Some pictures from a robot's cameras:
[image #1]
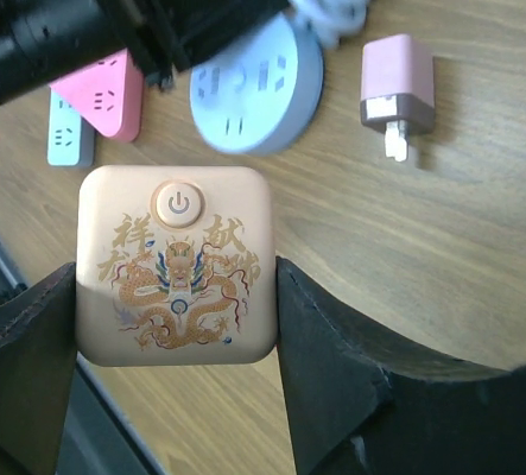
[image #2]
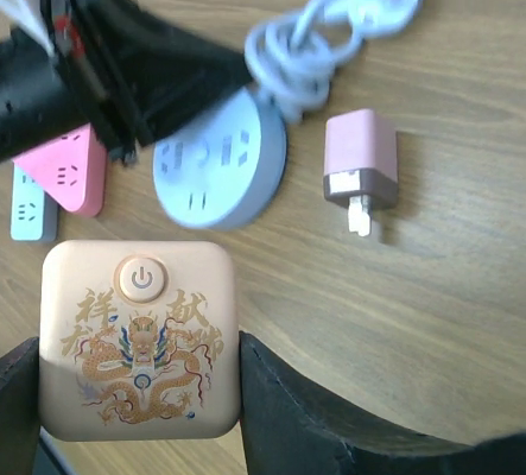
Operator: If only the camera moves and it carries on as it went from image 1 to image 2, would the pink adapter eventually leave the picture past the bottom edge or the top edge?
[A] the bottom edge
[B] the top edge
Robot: A
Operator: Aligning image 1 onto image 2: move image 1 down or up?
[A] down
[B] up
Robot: A
